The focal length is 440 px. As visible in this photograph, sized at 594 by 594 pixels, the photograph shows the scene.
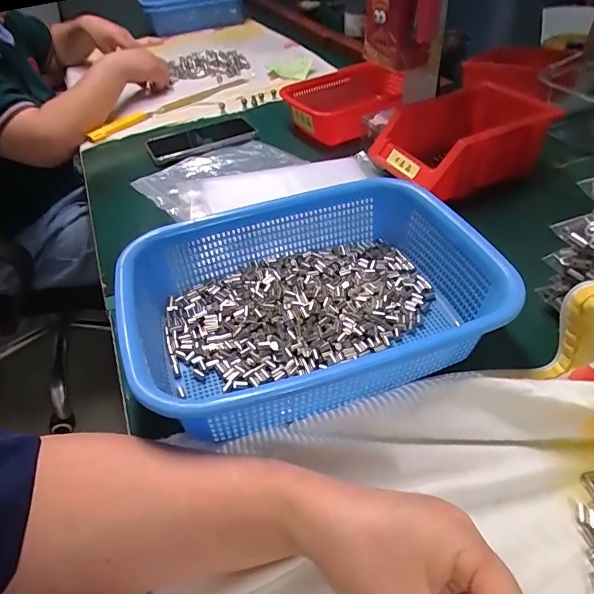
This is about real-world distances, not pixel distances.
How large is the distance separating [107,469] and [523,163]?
549 millimetres

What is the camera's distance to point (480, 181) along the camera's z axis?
51.4 cm

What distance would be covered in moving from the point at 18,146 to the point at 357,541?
2.702 ft

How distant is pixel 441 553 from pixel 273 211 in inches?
12.12

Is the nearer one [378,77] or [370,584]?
[370,584]

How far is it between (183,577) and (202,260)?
0.258 meters

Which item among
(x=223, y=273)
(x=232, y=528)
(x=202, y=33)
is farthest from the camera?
(x=202, y=33)

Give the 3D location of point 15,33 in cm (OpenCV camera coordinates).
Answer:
(-48.2, -45.1, 74.8)

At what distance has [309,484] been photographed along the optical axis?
0.229m

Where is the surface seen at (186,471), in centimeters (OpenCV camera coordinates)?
(-6.2, 9.8, 24.5)

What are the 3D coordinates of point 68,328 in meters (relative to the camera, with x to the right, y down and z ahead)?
(-0.674, 0.092, 1.284)

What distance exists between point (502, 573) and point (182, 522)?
158 mm

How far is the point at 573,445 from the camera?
298mm

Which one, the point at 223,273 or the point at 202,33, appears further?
the point at 202,33

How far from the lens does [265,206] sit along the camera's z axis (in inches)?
16.31

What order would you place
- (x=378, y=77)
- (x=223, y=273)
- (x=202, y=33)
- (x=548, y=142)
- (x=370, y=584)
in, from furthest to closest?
1. (x=202, y=33)
2. (x=378, y=77)
3. (x=548, y=142)
4. (x=223, y=273)
5. (x=370, y=584)

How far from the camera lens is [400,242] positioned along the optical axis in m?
0.454

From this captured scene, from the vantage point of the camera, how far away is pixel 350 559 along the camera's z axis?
20.6 cm

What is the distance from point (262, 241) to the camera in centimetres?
42.7

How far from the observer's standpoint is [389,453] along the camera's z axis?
29.1cm

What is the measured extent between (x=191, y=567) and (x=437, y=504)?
0.454 feet

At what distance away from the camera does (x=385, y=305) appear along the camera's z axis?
39.2 cm

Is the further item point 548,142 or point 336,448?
point 548,142
